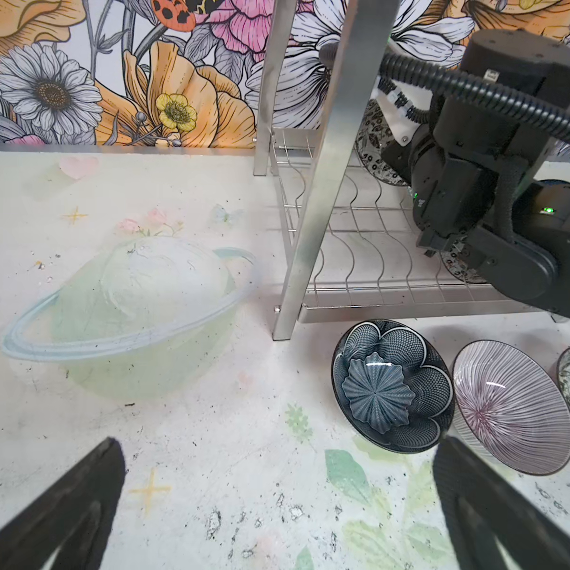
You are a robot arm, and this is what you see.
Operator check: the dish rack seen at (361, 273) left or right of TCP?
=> right
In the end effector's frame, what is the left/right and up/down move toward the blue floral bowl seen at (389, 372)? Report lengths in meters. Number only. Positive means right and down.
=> [+0.120, +0.153]
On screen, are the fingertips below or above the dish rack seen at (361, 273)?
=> below
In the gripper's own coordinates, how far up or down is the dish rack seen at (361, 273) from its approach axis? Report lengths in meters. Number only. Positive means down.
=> +0.103
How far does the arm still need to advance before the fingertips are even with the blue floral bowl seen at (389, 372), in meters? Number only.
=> 0.201
